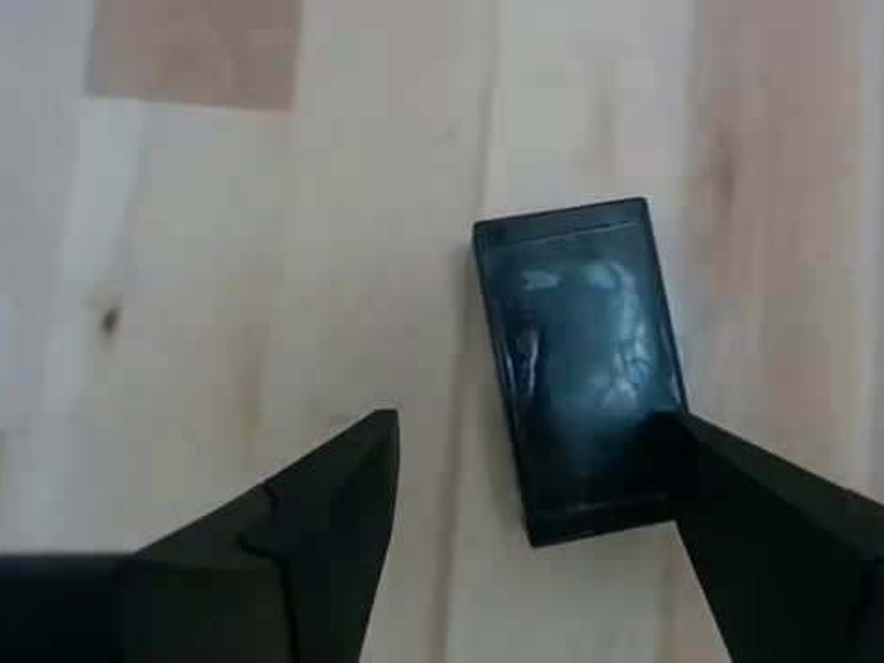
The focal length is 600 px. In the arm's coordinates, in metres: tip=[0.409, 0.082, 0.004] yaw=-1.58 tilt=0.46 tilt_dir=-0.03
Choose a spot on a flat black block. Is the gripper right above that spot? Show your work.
Flat black block: at (586, 371)
Where the gripper would land: (535, 435)
Offset right in the image ≈ 0.008 m
Offset up in the image ≈ 0.012 m
Image right, in the arm's axes = (cos(yaw), sin(yaw)) = (cos(-1.58), sin(-1.58)) = (-0.009, -1.000)
Image up, in the arm's axes = (-sin(yaw), cos(yaw)) = (1.000, -0.009)
Move = offset right × image right + offset up × image up = 0.008 × (-0.009, -1.000) + 0.012 × (1.000, -0.009) = (0.012, -0.008) m
Goal = tip + move = (0.409, 0.082) + (0.012, -0.008) = (0.421, 0.074) m
Length of the move = √(0.012² + (-0.008)²) = 0.014 m
Lined up (within 0.02 m)? 0.014 < 0.02, so yes
